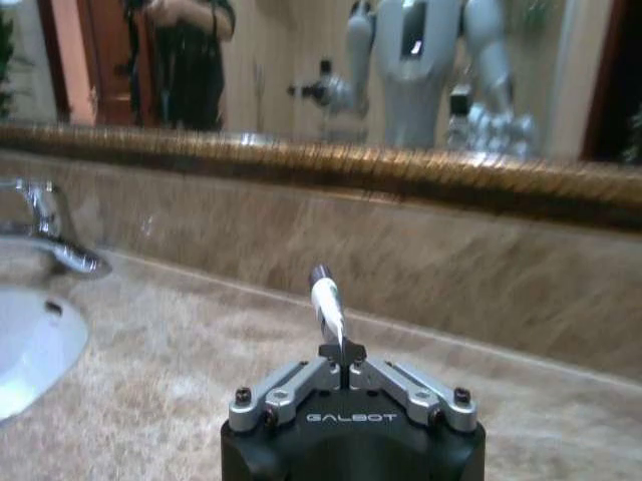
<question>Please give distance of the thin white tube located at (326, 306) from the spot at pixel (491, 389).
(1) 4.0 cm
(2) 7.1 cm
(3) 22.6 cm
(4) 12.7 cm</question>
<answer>3</answer>
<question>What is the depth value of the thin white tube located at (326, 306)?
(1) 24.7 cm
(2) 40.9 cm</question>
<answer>1</answer>
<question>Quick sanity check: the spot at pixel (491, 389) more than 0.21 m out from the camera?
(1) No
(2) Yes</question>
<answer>2</answer>
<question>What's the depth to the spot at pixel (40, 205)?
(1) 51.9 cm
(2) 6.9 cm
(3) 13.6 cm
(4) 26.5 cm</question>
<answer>1</answer>
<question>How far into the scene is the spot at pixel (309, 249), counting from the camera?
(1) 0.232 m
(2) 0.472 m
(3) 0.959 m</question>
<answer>2</answer>
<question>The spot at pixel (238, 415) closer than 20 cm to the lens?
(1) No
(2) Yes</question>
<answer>2</answer>
